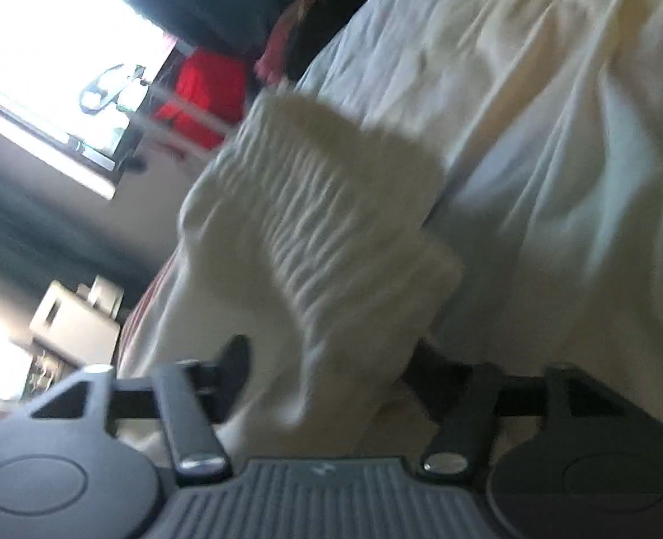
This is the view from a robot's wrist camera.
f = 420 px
Question: What is the direct line distance between the spot at pixel 153,5 and the spot at pixel 113,151?
(a) 4.7 ft
(b) 2.3 ft
Answer: (b)

Question: how about the spot at pixel 153,5, is it farther than 7 ft from the camera
(a) Yes
(b) No
Answer: (b)

Question: Give me the range from the camera to the spot at pixel 320,78.
(a) 0.4 ft
(b) 1.6 ft
(c) 0.8 ft
Answer: (b)

Question: Find which of the spot at pixel 113,151 and the spot at pixel 116,96 lies farther from the camera.
(a) the spot at pixel 113,151
(b) the spot at pixel 116,96
Answer: (a)

Question: What's the z-distance of the spot at pixel 25,87 from the camera?
(a) 11.9 ft
(b) 4.8 ft
(c) 7.5 ft
(d) 3.0 ft
Answer: (b)

Question: What's the distance from my viewpoint to the spot at pixel 221,33?
(a) 4.3 ft
(b) 2.7 ft
Answer: (a)

Question: Is distance camera to the spot at pixel 548,26 smaller than 1 ft?
(a) No
(b) Yes
Answer: (b)

